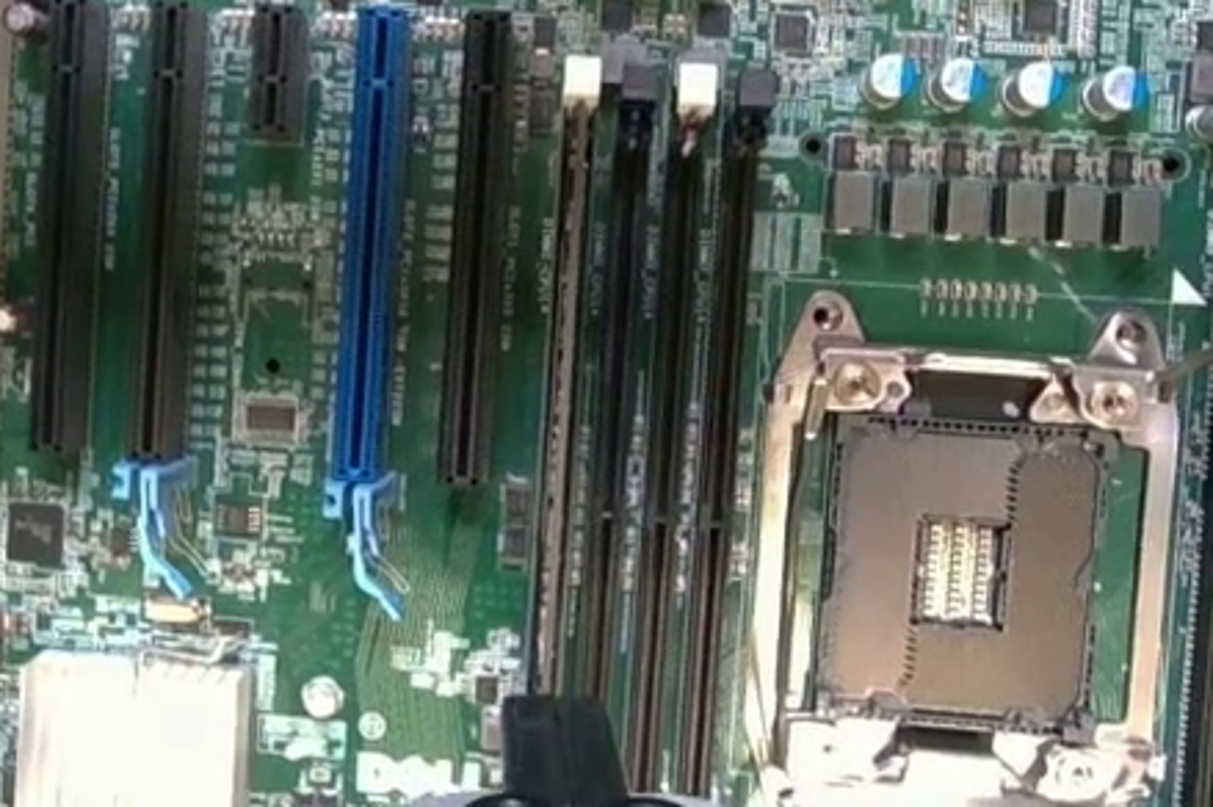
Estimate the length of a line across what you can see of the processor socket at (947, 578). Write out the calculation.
Physical span ≈ 7.7 cm
Edge pixels: (756, 568), (1165, 591)
Span in pixels = √((1165 − 756)² + (591 − 568)²) = 410 px
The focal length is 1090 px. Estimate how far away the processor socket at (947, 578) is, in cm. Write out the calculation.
Distance from the camera = focal length × physical span / span in pixels = 1090 × 7.7 / 410 = 20.5 cm
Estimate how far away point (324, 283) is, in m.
0.218
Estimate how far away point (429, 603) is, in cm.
21.7
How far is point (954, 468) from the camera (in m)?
0.207
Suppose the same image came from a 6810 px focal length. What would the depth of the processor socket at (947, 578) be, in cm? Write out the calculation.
Distance from the camera = focal length × physical span / span in pixels = 6810 × 7.7 / 410 = 127.9 cm
